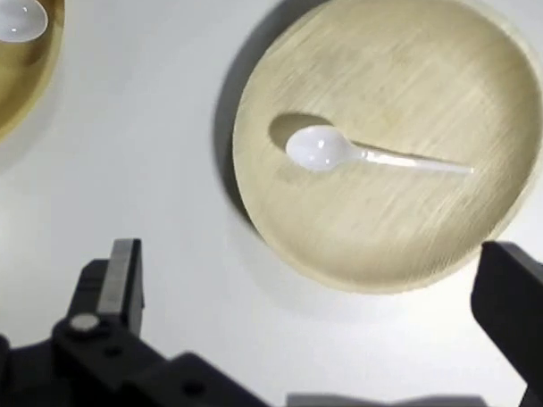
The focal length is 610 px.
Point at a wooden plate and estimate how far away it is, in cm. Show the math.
Pixel: (402, 63)
Edges: (266, 241), (512, 29)
Apparent size = sqrt((512 - 266)^2 + (241 - 29)^2) = 325 px
True size: about 23.9 cm
Depth = focal length * true size / apparent size = 610 * 23.9 / 325 = 44.9 cm
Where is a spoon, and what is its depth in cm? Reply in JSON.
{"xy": [9, 14], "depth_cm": 43.3}
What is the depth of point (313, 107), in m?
0.481
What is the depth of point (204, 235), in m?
0.508
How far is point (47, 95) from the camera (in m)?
0.465
